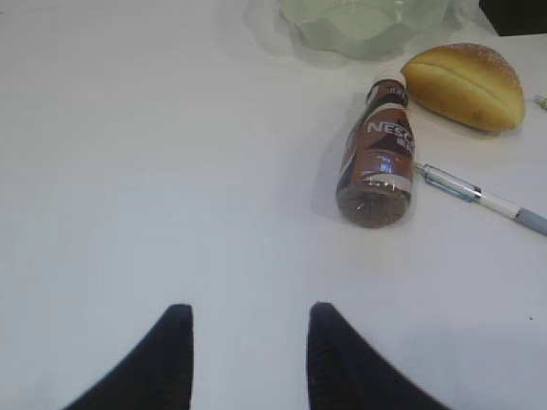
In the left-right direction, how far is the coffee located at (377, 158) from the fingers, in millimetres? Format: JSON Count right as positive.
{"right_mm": 102}
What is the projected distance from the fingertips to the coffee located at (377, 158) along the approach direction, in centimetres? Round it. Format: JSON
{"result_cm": 26}
